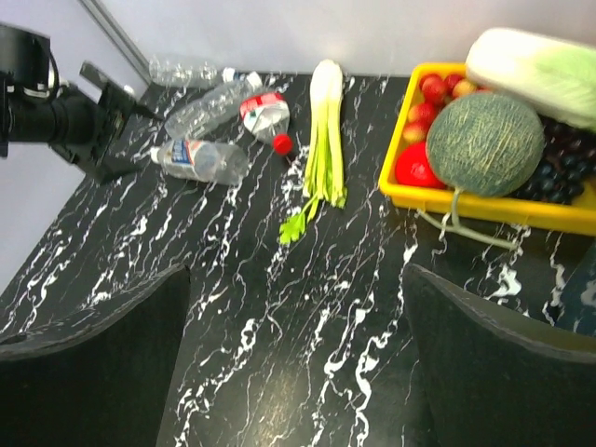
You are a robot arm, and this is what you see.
### Measured only along the gripper's pointing direction, how far away from the fingertips is the yellow tray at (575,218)?
0.189 m

### How far left or right of the fingertips is the yellow tray?
0.313 m to the right

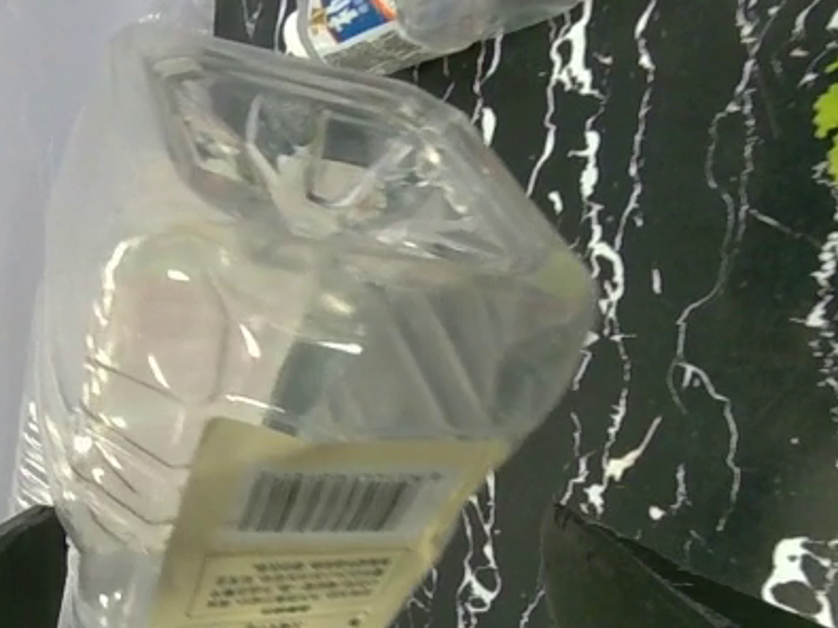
### Measured only along the gripper's pointing direction, how far away from the fingertips is the white cap?
0.416 m

### How far left or right of the fingertips is the white cap?
0.011 m to the left

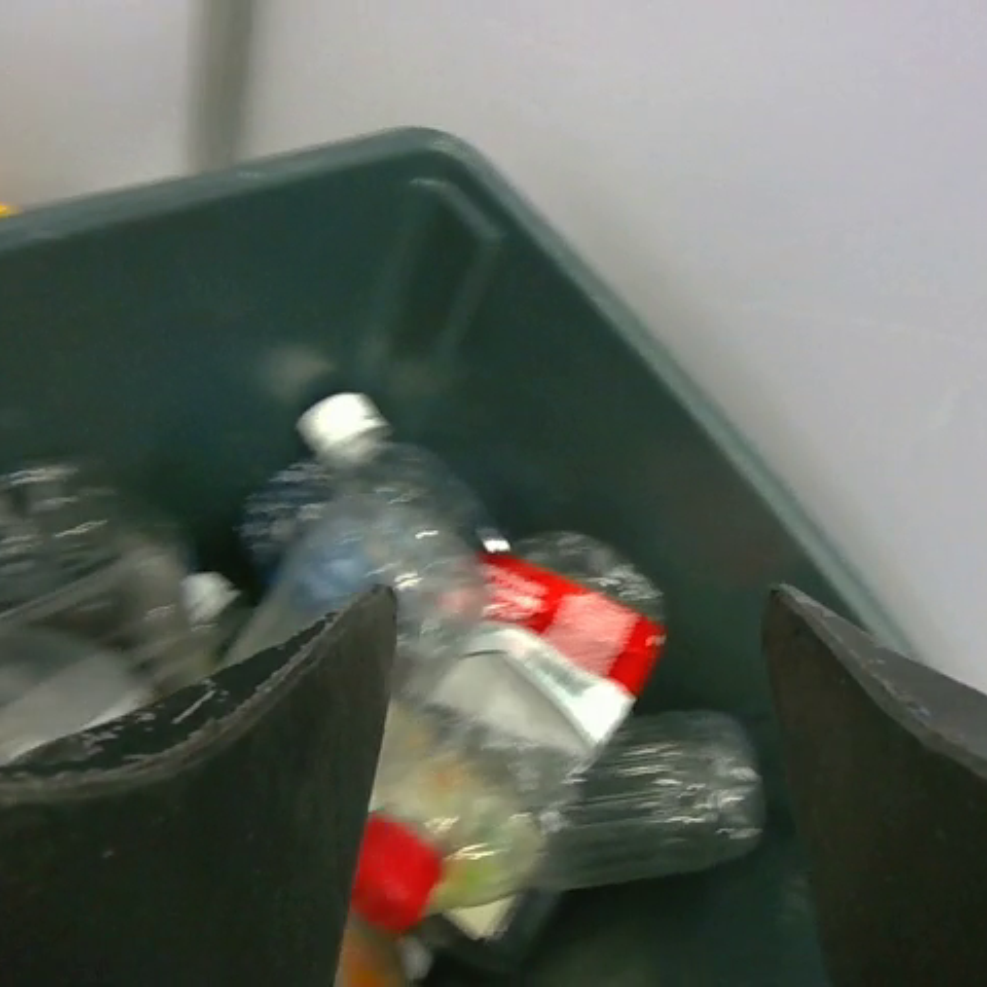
### Measured only along the gripper's pointing direction, how far away from the fingertips is the bin at (151,330)?
0.137 m

### How far left or right of the fingertips is the bottle at (369,539)?
0.069 m to the left

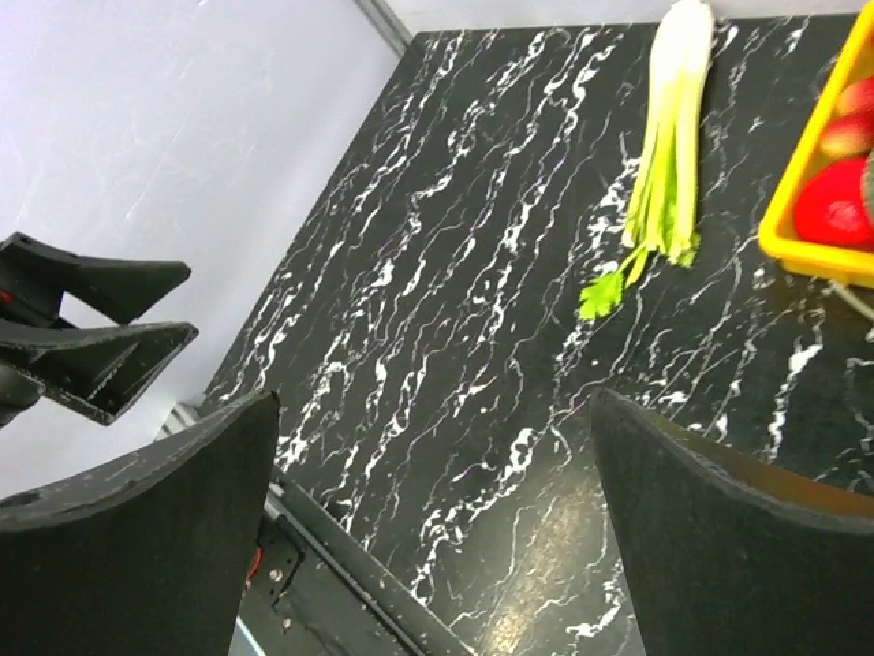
### Measured only along the gripper's pointing direction, how far away from the fingertips is the yellow tray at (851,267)?
0.197 m

### How far left or right of the fingertips is the yellow tray?
0.295 m to the right

